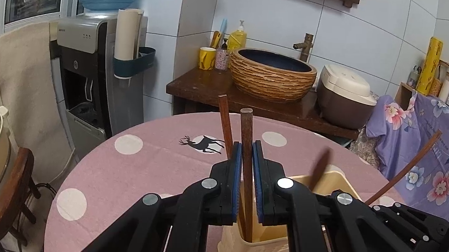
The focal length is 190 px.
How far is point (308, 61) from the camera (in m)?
1.047
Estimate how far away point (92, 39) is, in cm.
43.3
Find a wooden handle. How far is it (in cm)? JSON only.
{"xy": [400, 176], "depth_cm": 13.6}
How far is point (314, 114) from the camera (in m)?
0.717
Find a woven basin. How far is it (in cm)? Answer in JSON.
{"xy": [270, 76], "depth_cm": 66.9}
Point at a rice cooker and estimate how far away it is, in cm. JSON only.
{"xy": [346, 101], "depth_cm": 60.1}
